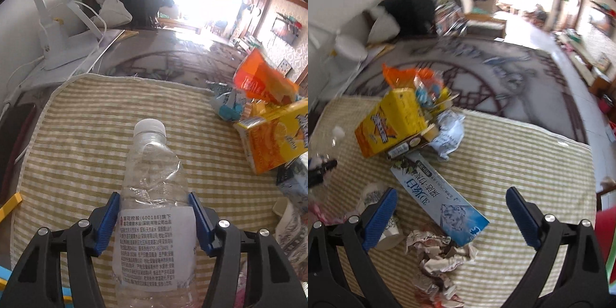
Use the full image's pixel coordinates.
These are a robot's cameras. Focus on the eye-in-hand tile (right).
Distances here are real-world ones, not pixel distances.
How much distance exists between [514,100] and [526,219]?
0.916 ft

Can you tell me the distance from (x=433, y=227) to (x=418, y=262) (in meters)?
0.074

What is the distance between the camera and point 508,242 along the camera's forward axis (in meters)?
0.184

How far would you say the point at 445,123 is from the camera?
20.1 centimetres

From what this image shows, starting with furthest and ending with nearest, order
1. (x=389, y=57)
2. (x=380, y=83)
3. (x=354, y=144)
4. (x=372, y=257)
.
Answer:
(x=389, y=57), (x=380, y=83), (x=354, y=144), (x=372, y=257)

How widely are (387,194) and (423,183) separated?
0.086m

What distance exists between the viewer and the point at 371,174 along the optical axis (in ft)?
0.728

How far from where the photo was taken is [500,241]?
18.5 cm

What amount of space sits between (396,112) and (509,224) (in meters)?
0.219

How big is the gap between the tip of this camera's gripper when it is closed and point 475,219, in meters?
0.065

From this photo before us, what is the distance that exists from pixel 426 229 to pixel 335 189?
8.37 inches

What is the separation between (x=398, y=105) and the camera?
14.7 centimetres

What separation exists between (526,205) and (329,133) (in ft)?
1.412

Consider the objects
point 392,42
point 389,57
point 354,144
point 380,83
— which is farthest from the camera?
point 392,42

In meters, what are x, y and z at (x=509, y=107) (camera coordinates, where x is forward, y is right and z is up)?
(0.286, 0.102, 0.098)

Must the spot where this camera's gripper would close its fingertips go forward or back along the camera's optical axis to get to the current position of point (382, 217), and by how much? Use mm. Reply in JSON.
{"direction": "back", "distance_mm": 48}

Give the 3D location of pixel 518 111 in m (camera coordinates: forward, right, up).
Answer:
(0.283, 0.122, 0.089)

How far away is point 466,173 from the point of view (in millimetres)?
228

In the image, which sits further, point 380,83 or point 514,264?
point 380,83

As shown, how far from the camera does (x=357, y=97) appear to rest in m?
0.305

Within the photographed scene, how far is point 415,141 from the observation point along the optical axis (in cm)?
18.3

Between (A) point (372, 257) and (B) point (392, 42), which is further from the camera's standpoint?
(B) point (392, 42)

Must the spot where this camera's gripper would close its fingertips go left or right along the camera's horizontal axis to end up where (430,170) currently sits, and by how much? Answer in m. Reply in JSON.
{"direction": "left", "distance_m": 0.034}

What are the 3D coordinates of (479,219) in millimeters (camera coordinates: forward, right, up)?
(166, 22, -81)

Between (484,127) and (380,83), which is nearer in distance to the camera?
(484,127)

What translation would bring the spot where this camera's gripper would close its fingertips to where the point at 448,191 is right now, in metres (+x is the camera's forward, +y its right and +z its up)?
(0.049, -0.009, -0.016)

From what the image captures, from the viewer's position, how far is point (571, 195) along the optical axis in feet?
0.684
